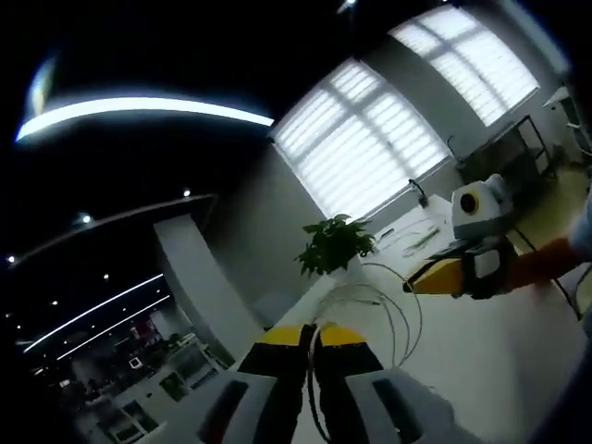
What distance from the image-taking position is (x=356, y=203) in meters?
2.43

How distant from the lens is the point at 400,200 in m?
2.14

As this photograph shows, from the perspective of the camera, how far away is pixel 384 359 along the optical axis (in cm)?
32.2

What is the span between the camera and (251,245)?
3278 mm

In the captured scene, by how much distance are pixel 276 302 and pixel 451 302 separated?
3.28 metres

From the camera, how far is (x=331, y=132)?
7.520 ft

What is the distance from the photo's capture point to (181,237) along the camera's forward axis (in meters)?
2.45

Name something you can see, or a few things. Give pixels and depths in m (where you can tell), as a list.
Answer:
- green potted plant (333, 245): 0.841 m
- thin white wired earphones (394, 310): 0.478 m
- white bench (518, 351)
- shuttered windows (370, 139)

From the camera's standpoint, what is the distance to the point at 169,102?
0.99 metres

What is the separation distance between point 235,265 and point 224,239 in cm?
56.4

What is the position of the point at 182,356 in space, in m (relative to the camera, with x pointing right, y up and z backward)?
(-1.229, -1.222, -1.378)

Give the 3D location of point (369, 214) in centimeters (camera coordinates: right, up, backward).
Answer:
(79.5, 24.7, -236.5)

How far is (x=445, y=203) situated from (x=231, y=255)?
3.53 metres

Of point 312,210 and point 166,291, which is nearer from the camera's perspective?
point 312,210

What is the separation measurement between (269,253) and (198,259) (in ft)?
3.77

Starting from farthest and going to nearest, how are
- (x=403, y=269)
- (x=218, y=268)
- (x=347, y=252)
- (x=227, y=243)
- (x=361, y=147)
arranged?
(x=227, y=243)
(x=218, y=268)
(x=361, y=147)
(x=347, y=252)
(x=403, y=269)

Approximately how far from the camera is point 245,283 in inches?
142.15

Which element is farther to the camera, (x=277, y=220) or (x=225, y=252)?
(x=225, y=252)
